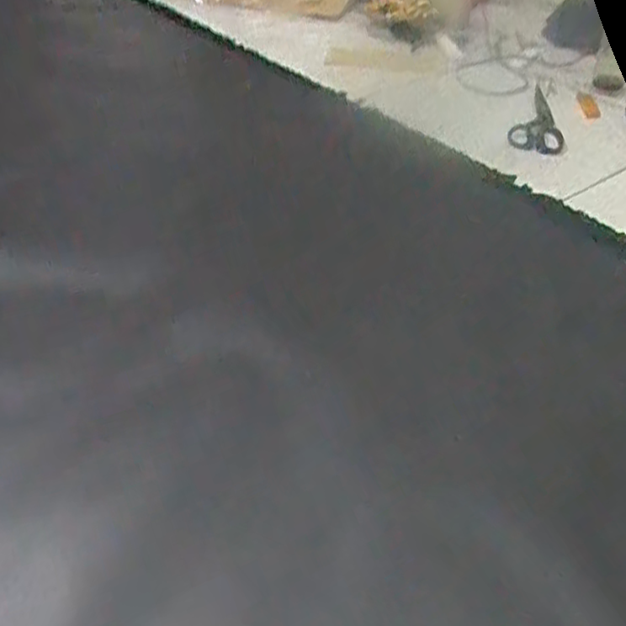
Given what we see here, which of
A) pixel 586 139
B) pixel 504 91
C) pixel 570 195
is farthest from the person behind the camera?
pixel 504 91

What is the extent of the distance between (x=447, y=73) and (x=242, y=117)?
0.397m

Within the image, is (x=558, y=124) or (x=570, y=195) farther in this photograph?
(x=558, y=124)

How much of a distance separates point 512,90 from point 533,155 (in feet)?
0.653

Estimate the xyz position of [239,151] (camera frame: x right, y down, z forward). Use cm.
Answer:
(-14.3, -31.4, 128.0)

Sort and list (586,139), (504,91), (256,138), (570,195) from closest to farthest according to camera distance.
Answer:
(570,195) → (586,139) → (504,91) → (256,138)

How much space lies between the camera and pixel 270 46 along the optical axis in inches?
48.50

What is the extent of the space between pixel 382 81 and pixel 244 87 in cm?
25.8

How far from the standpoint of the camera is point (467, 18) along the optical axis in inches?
54.08

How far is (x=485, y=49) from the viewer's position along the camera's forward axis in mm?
1314

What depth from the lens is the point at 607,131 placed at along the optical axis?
3.240 ft

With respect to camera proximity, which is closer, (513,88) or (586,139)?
(586,139)

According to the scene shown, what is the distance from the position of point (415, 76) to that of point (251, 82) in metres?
0.307

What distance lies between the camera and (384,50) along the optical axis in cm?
130.3

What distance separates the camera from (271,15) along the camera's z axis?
131.2cm

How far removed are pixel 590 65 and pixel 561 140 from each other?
326 mm

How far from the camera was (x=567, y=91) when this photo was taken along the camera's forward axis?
1123mm

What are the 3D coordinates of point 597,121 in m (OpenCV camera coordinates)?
(0.442, -0.297, 1.024)

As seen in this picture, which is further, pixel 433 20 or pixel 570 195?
pixel 433 20

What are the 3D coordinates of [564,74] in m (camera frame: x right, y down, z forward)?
(0.454, -0.430, 1.190)

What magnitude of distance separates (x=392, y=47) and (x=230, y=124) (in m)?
0.362

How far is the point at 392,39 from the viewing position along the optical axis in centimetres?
133.0

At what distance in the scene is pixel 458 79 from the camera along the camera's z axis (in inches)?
46.76
